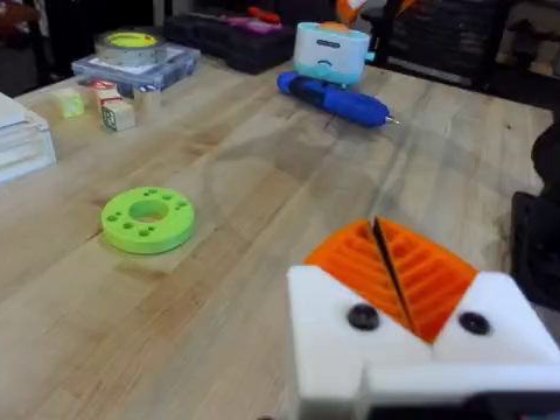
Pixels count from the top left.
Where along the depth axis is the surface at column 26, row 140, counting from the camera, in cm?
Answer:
47.5 cm
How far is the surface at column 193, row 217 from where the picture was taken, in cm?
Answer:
42.1 cm
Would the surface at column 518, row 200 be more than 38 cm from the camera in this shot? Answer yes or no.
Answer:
yes
